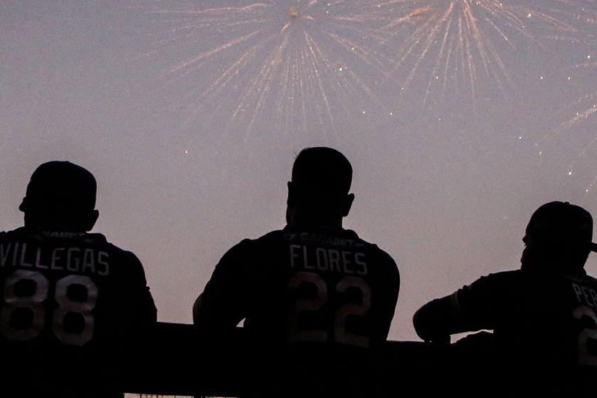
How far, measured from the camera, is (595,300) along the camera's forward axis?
3887mm

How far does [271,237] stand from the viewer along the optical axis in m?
3.47

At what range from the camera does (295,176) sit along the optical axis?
3753 millimetres

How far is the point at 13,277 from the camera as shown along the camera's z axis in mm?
3270

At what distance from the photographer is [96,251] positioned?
3.45m

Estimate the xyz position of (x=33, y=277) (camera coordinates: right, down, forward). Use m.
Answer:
(-0.99, 0.30, 3.29)

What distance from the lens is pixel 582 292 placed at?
386 cm

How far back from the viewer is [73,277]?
3.34m

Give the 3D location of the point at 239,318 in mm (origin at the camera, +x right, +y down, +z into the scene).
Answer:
(-235, 486, 3496)

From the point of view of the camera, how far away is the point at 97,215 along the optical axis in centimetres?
378

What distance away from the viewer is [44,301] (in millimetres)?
3244
